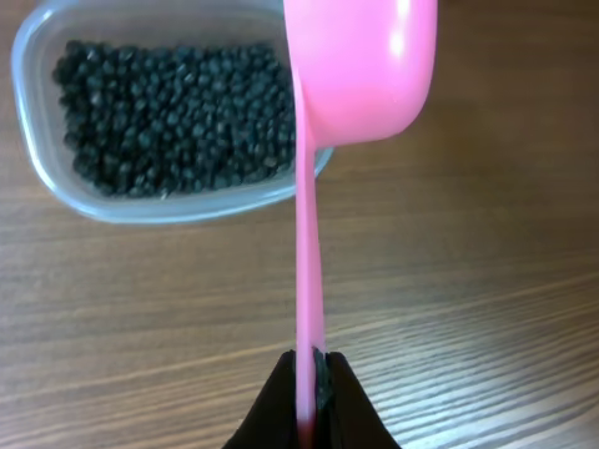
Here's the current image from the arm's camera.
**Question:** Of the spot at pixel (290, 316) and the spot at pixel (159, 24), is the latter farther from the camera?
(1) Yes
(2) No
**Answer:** 2

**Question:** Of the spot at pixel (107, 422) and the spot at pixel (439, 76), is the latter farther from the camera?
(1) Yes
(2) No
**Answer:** 1

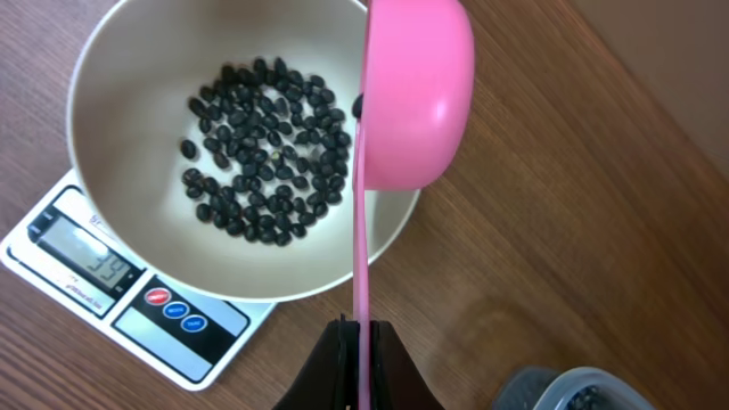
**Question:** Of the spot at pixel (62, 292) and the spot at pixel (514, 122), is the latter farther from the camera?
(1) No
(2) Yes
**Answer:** 2

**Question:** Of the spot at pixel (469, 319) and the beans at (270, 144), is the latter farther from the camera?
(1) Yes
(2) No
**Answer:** 2

